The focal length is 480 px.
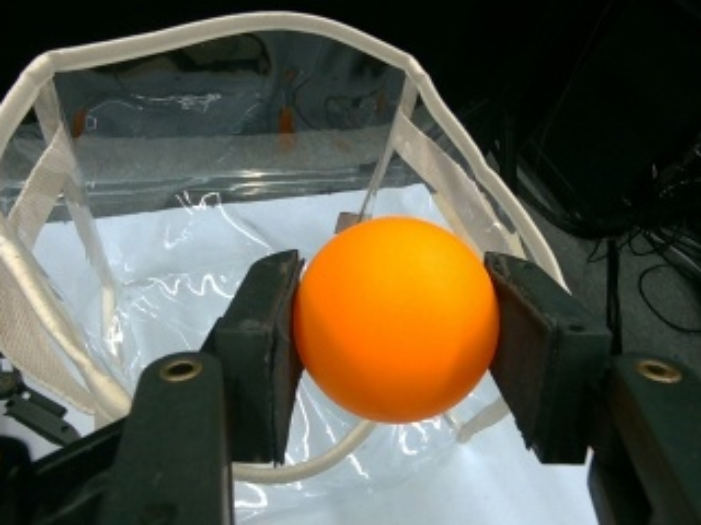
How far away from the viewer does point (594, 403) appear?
0.236 ft

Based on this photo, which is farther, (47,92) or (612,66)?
(612,66)

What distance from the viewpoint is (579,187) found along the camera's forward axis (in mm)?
1563

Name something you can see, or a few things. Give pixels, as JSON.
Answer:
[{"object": "orange ball", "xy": [395, 320]}]

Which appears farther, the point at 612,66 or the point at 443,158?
the point at 612,66

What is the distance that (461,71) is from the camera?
1311 millimetres

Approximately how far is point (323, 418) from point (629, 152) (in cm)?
140.9

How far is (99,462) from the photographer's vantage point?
0.212ft

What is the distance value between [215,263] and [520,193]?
4.615 ft

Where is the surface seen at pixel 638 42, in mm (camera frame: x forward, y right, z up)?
(1225, 749, 573)

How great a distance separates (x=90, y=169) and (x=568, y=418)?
0.324 meters

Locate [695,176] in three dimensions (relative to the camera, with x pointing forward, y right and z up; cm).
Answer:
(164.7, 120.6, 30.3)

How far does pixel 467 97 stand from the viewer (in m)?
1.397

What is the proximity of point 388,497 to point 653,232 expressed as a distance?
1743mm

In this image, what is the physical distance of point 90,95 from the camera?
26.1 centimetres

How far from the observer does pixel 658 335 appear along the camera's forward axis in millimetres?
1394

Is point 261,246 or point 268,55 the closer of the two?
point 268,55

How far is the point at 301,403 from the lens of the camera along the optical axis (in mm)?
365
